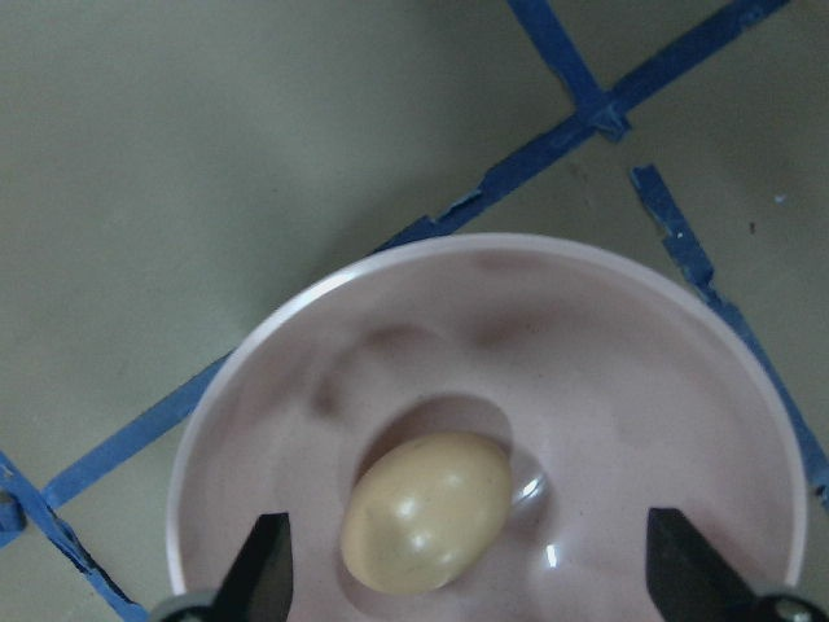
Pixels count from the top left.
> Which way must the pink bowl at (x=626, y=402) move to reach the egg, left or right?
Left
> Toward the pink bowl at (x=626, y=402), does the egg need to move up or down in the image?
Up
